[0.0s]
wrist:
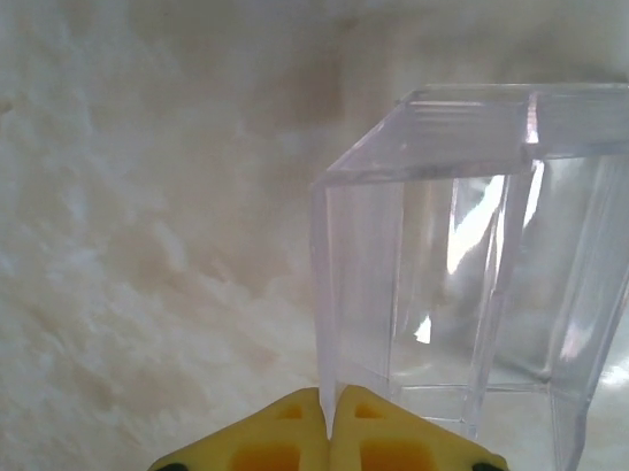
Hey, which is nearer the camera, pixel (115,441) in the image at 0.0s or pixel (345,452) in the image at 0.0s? Pixel (345,452) in the image at 0.0s.
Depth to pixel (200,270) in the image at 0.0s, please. Around 21.0 cm.
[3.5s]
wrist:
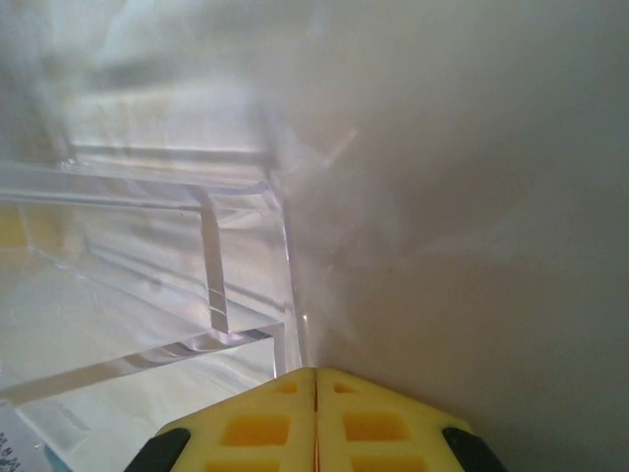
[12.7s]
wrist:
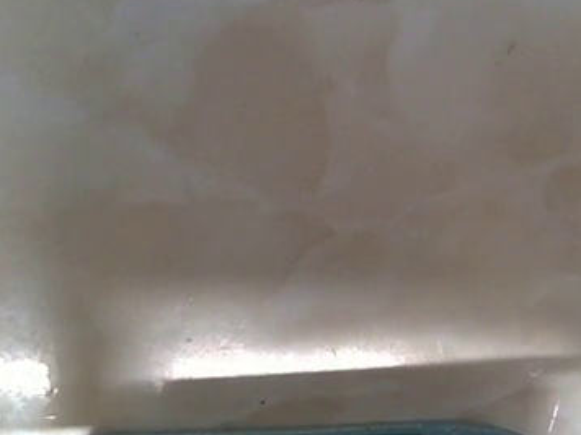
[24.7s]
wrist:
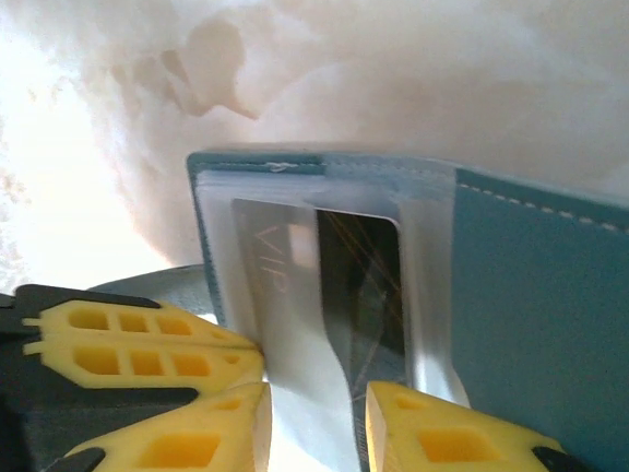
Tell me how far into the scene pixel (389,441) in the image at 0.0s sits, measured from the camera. Around 7.0 cm.
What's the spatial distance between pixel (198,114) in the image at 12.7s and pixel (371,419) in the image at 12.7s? Around 5.8 cm.
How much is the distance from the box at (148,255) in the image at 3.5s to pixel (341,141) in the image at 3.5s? Around 8.6 cm.
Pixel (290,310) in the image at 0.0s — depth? Around 19.8 cm.
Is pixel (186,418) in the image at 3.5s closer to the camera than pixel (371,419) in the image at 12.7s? Yes.
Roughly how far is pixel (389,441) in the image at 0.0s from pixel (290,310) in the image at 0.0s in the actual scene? Around 13.1 cm.
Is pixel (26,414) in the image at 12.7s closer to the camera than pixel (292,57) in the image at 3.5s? No.
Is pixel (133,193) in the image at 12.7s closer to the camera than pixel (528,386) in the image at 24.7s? No.
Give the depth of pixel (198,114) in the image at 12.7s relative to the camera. Around 9.3 cm.
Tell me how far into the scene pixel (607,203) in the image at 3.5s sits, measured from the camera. Around 4.6 cm.
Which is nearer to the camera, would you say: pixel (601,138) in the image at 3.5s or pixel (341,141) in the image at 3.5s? Pixel (601,138) in the image at 3.5s.
